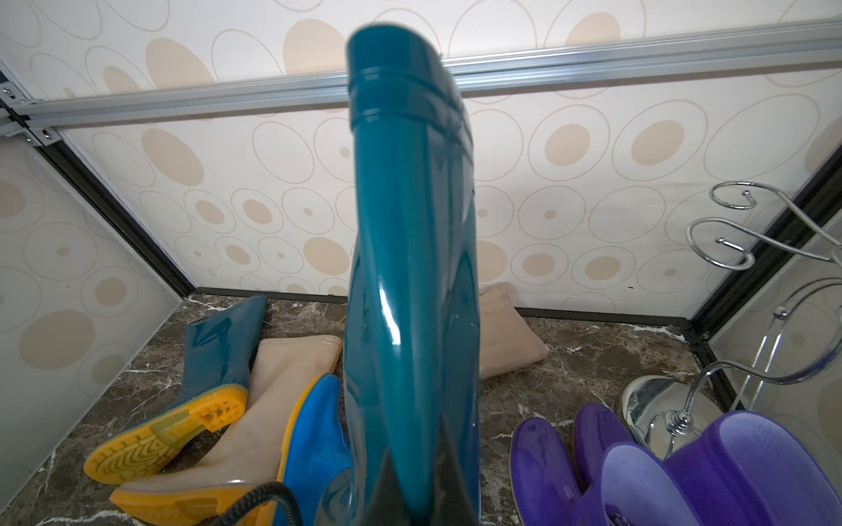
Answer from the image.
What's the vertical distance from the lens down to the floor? About 51.3 centimeters.
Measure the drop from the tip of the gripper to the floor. About 41.2 centimeters.
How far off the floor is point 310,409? About 7.8 centimeters.
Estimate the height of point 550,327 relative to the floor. About 0.0 centimeters.
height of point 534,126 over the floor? About 34.5 centimeters.
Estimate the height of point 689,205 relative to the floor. About 22.5 centimeters.
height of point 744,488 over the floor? About 26.9 centimeters.
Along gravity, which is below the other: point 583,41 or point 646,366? Point 646,366.
